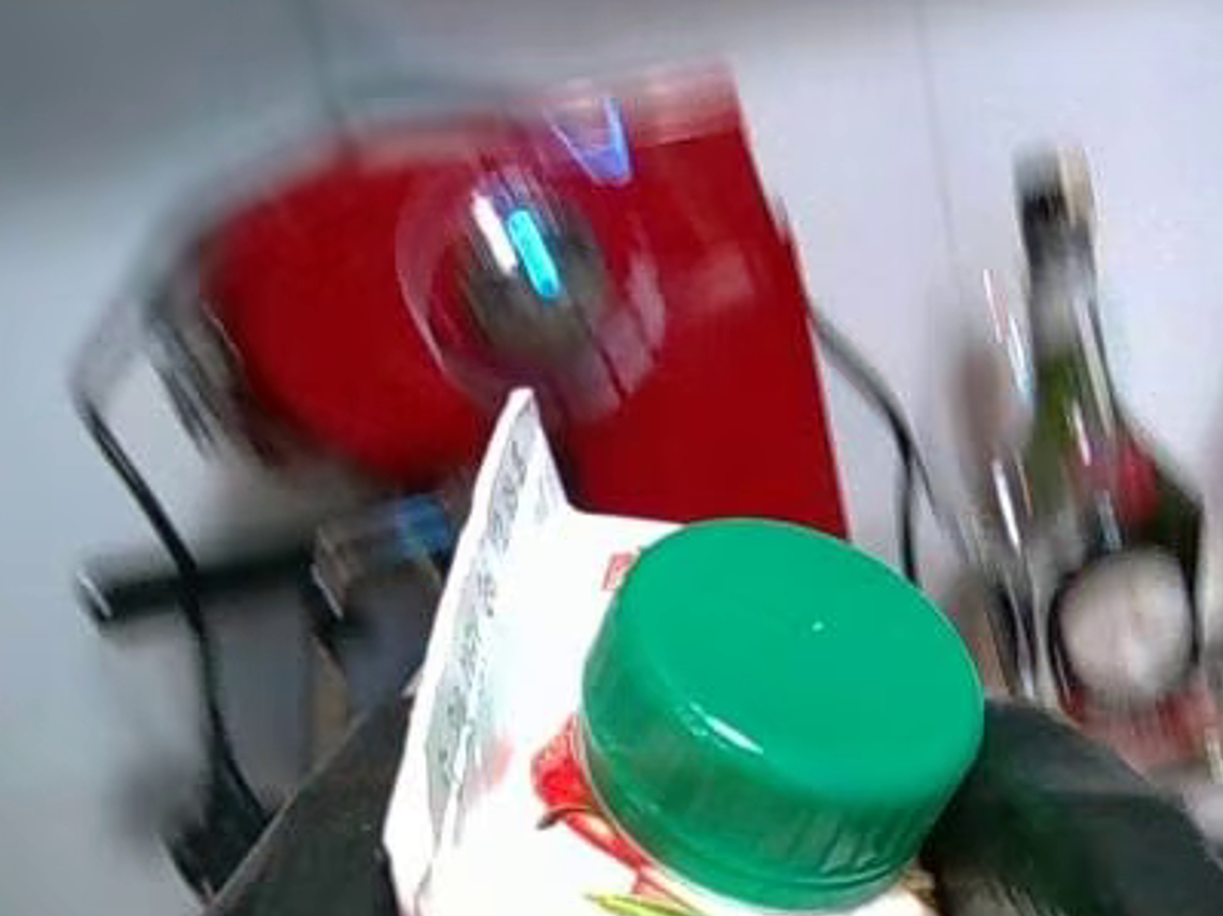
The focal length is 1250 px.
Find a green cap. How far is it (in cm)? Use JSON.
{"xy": [780, 721], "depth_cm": 7.6}
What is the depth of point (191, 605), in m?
0.481
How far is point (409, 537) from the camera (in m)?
0.436
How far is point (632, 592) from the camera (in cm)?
8.2
